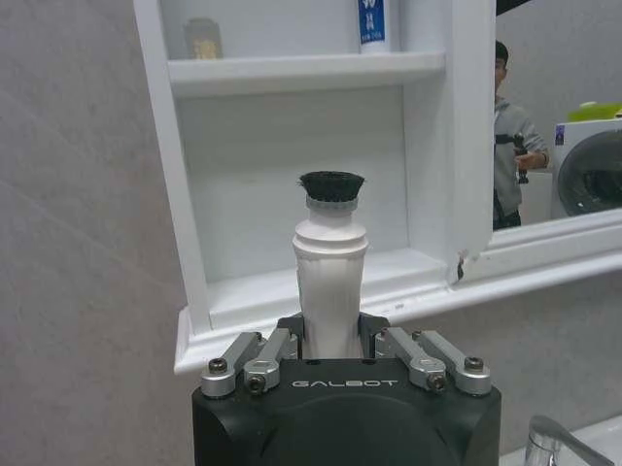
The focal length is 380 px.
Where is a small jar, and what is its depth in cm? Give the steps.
Location: (202, 38)
Edges: (186, 40), (220, 37)
Size in pixels = √((220 − 186)² + (40 − 37)²) = 34 px
Actual size ≈ 3.2 cm
Distance = focal length × actual size / size in pixels = 380 × 3.2 / 34 = 35.8 cm
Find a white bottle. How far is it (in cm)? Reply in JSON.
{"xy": [331, 267], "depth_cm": 19.7}
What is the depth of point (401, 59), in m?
0.372
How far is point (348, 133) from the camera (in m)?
0.461
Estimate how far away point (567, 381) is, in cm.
66.5
